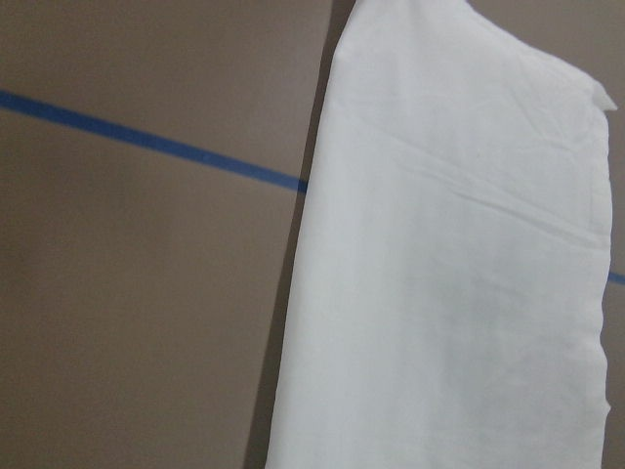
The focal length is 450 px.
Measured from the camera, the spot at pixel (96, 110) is 26 centimetres away.
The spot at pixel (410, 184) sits 35 centimetres from the camera.
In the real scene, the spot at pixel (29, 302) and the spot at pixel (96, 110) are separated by 11 centimetres, point to point.
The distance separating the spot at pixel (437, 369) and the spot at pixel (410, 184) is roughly 14 centimetres.
